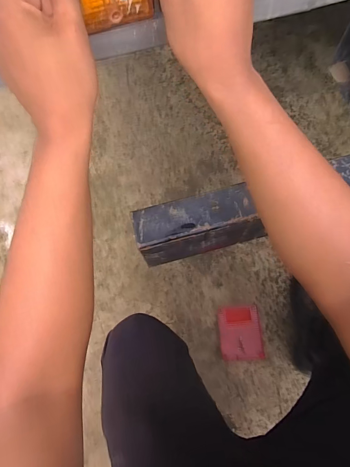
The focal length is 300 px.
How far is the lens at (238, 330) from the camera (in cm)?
86.2
